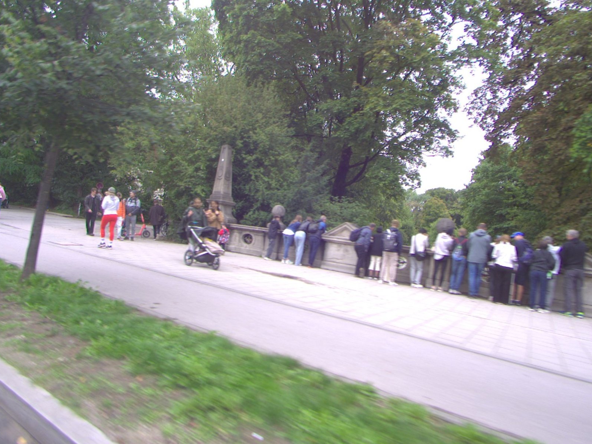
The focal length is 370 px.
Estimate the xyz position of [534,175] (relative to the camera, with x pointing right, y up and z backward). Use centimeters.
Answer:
(1026, 194, -1538)

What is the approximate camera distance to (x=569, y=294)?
7.90m

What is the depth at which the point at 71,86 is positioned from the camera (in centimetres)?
443

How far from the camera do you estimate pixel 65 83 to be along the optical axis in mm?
4579

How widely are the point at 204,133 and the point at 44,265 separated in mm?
8992

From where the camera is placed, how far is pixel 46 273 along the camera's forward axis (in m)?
6.43

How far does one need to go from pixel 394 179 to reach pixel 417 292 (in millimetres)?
8303

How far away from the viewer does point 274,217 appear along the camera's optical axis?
14221mm

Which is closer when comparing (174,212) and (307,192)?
(307,192)

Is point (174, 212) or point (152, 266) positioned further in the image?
point (174, 212)

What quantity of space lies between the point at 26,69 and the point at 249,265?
754cm

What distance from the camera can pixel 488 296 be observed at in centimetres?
927

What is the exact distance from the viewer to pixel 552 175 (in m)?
15.1

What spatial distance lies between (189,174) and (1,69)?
9.91 meters

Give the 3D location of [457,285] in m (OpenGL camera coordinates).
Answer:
(4.22, -1.59, -9.37)

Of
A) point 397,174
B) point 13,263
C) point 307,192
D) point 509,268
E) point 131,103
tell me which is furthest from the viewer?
point 397,174

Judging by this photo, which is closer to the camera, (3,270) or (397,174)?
(3,270)

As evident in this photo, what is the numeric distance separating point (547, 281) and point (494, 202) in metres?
39.4

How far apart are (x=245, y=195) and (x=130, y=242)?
4.78 meters

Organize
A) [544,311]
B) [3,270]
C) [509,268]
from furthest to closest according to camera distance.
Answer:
[509,268] → [544,311] → [3,270]

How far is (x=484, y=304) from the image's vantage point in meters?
8.26

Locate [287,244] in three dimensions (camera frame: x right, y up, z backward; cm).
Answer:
(-29, -73, -1234)

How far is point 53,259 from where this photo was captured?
8.12 m
